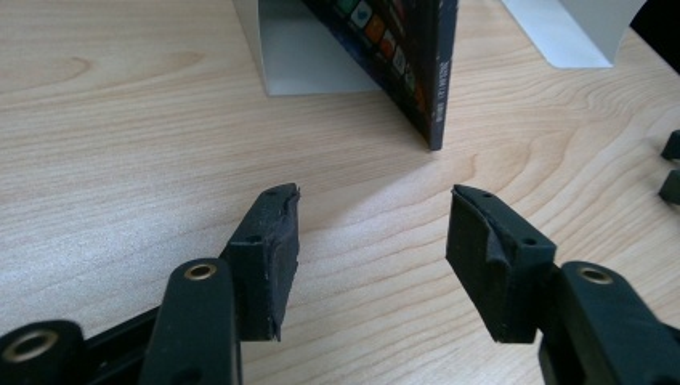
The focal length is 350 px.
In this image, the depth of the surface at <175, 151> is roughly 6.0 in.
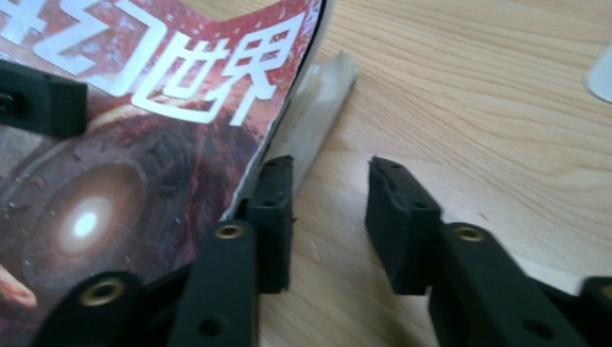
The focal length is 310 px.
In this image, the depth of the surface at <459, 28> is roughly 5.7 in.
